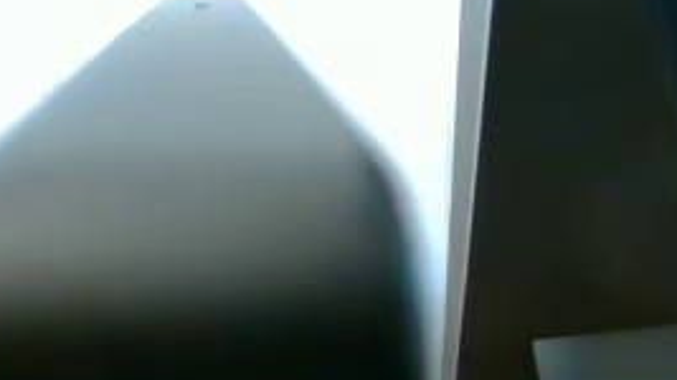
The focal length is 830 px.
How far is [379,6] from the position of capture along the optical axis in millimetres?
466

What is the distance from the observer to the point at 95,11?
438 mm

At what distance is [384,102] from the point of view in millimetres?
538

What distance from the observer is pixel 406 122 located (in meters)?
0.561

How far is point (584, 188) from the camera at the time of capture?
1.299 meters

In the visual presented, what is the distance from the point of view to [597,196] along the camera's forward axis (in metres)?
1.292

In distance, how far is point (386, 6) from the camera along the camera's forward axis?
46.7cm

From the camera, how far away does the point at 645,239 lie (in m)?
1.243

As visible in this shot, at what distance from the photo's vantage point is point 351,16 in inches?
18.47
